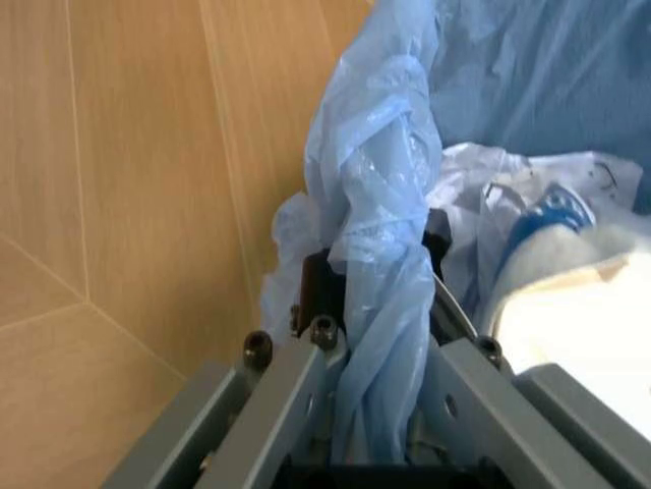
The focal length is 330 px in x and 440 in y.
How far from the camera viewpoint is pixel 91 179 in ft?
1.109

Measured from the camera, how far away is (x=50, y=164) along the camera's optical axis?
1.103ft

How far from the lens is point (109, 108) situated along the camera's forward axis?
0.358 meters

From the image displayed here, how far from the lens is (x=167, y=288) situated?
322mm

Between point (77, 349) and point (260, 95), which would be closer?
point (77, 349)

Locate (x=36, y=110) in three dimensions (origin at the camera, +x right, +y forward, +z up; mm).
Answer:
(-303, 348, 108)

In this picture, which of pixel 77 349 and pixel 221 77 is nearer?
pixel 77 349

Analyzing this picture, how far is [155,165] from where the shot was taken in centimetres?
34.9

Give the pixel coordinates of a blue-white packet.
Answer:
[550,219]

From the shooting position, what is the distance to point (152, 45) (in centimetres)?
38.2

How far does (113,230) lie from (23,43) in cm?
19.9

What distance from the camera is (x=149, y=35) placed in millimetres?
385

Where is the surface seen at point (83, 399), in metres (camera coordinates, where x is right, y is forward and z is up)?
(-0.211, 0.291, -0.100)

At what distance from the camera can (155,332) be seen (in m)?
0.311

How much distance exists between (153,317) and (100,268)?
6.5cm

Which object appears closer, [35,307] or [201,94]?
[35,307]

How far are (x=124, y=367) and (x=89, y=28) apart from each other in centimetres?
29.5

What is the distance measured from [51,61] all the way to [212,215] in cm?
22.5
